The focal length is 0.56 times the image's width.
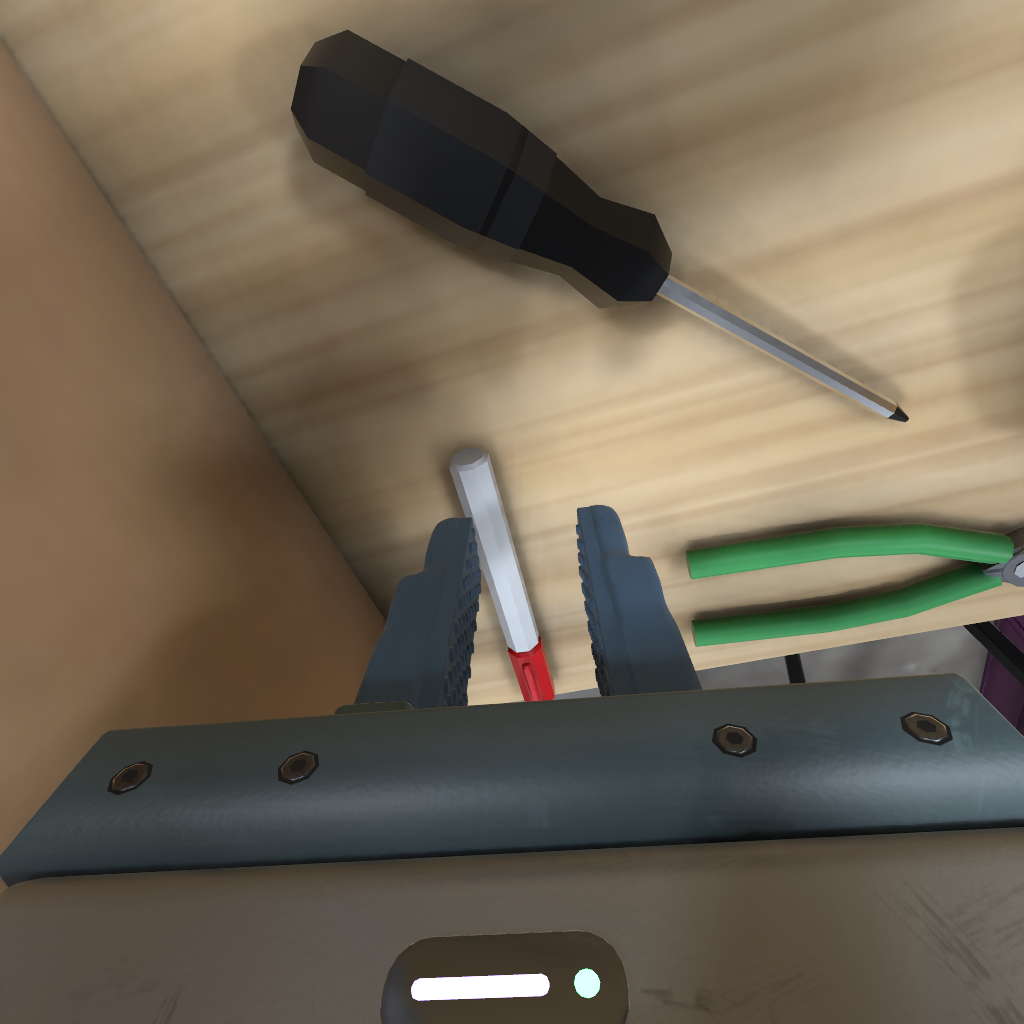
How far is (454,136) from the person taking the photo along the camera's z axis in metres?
0.14

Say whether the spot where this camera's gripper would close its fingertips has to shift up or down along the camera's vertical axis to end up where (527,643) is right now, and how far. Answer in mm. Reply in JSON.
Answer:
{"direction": "down", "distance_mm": 49}

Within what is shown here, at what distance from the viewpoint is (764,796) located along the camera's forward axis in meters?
0.06

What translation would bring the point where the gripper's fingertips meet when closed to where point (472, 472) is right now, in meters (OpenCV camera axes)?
(-0.018, -0.023, 0.043)

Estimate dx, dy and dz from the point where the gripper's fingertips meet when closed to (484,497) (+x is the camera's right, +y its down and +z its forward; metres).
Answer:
(-0.014, -0.014, 0.050)

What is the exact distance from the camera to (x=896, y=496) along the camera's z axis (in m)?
0.22

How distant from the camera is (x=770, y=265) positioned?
0.576ft

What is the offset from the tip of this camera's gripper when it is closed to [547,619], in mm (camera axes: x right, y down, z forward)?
(12, 40, 107)

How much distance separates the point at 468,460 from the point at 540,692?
0.419 ft

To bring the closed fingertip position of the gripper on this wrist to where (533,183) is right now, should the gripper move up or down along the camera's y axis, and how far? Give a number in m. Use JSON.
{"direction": "up", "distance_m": 0.087}

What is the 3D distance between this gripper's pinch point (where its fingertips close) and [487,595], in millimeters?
104

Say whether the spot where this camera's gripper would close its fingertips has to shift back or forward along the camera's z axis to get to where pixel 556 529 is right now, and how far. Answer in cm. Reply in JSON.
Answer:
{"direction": "forward", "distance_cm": 7.5}

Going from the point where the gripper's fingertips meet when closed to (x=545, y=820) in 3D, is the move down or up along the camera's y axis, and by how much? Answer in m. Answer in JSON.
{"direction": "down", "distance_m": 0.023}

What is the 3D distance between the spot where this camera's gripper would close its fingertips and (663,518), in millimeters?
89

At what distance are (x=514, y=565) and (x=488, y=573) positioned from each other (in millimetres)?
11

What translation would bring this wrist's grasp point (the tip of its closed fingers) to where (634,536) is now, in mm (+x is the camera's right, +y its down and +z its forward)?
(45, 1, 76)

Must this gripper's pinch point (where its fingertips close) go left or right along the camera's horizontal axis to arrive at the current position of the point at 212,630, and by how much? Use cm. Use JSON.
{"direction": "left", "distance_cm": 9.0}

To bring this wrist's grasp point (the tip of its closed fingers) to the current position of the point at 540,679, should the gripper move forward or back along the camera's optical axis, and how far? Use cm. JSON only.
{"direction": "forward", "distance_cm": 11.1}

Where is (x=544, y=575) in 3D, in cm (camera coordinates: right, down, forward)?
(1.4, 2.7, 25.4)
